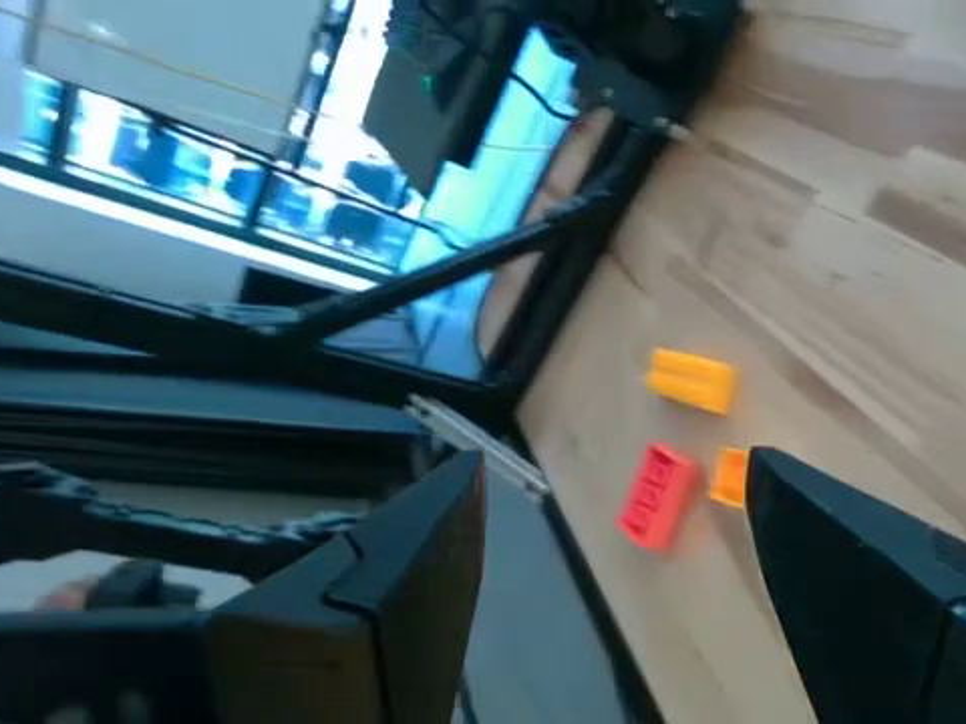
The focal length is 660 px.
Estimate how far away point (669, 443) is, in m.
0.46
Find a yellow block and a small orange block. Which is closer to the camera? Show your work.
Yellow block: at (731, 465), depth ≈ 38.6 cm
Small orange block: at (691, 379), depth ≈ 43.2 cm
Depths: 38.6 < 43.2
Closer: yellow block
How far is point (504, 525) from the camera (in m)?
0.62
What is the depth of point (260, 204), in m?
3.10
